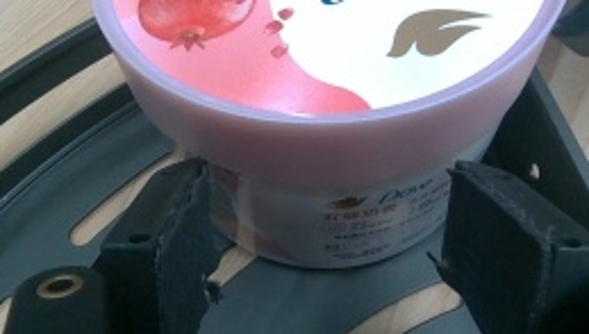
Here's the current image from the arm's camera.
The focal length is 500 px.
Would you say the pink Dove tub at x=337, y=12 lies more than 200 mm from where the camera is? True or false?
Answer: False.
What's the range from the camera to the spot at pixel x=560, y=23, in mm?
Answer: 124 mm.
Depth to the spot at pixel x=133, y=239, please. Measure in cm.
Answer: 7.1 cm.
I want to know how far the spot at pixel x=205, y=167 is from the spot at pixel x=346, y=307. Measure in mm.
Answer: 65 mm.
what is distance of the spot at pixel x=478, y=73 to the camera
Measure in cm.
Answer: 8.4 cm.
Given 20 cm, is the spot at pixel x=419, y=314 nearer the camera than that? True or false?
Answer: True.
